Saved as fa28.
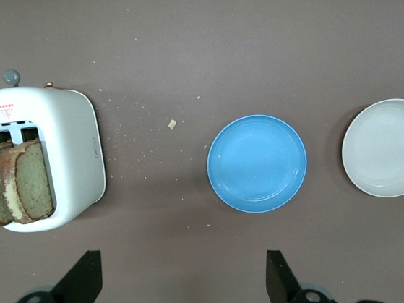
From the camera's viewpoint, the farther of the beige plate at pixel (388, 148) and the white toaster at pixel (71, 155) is the beige plate.
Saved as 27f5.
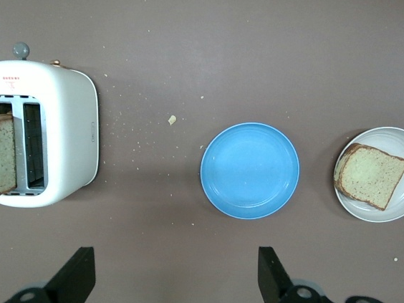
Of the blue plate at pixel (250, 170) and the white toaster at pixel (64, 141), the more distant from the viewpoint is the blue plate.
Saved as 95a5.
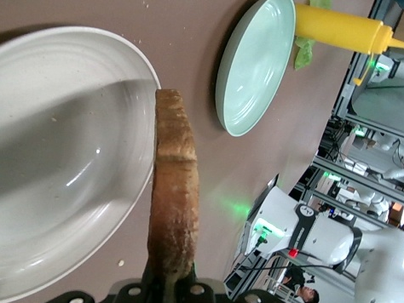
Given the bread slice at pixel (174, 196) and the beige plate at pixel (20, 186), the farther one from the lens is the beige plate.
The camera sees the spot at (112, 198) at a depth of 0.310 metres.
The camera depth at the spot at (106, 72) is 0.247 metres.
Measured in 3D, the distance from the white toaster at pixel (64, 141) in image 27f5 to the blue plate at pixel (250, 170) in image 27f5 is 0.351 metres.
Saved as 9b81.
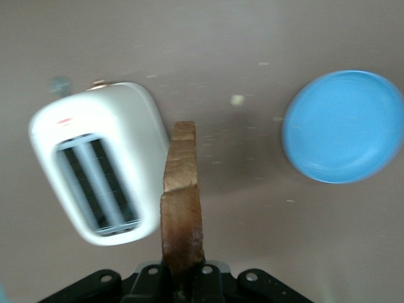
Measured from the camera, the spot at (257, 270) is 0.116 metres away.
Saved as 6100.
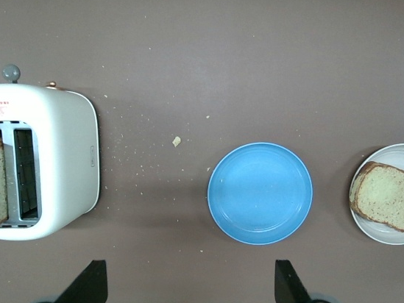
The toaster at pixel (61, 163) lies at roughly 0.410 metres from the camera.
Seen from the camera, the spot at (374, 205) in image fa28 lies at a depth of 0.592 metres.
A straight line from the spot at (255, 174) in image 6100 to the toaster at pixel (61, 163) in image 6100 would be 0.332 metres long.
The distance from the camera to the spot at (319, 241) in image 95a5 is 0.871 metres.
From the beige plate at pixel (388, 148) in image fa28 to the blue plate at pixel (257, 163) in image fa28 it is 0.270 metres.
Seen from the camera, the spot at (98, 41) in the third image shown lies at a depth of 0.221 metres.
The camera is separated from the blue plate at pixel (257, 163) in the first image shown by 0.572 metres.
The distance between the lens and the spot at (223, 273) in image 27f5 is 0.616 metres.
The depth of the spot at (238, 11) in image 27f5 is 0.531 metres.
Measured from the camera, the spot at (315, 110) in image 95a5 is 1.100 metres away.
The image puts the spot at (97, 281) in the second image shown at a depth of 0.612 metres.
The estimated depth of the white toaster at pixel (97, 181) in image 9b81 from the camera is 0.361 metres.
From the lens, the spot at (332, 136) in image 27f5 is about 0.576 metres away.
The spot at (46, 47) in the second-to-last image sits 0.462 metres from the camera.
